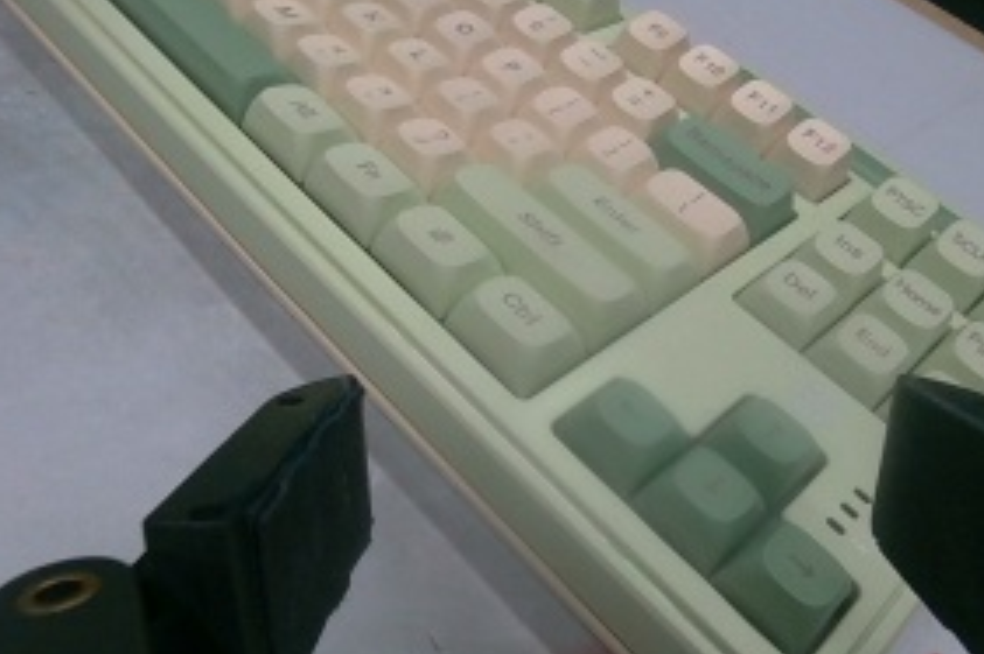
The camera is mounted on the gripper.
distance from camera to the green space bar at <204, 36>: 17.3cm.
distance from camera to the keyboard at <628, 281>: 15.4cm.
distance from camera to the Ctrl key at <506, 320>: 14.0cm.
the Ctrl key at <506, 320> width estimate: 2.3cm.
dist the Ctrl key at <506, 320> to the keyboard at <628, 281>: 2.9cm.
